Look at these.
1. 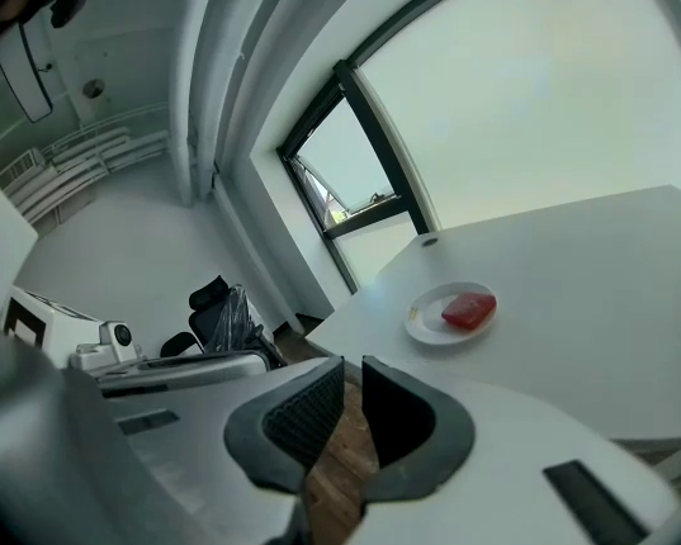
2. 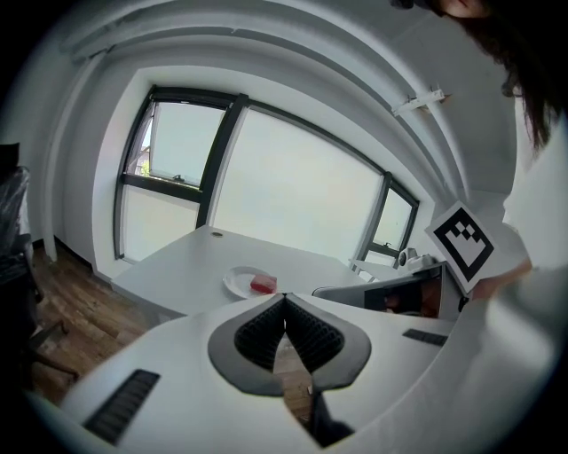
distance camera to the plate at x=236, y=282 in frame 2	33 centimeters.
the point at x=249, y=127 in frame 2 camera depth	94 centimeters.
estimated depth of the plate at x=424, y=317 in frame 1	31 centimeters.
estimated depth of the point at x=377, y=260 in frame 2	160 centimeters.
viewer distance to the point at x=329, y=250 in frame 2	137 centimeters.
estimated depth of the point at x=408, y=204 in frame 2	154 centimeters.
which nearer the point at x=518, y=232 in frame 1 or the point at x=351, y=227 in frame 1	The point at x=518, y=232 in frame 1.
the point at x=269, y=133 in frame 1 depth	116 centimeters.
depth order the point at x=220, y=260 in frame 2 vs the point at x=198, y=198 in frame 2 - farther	The point at x=198, y=198 in frame 2.
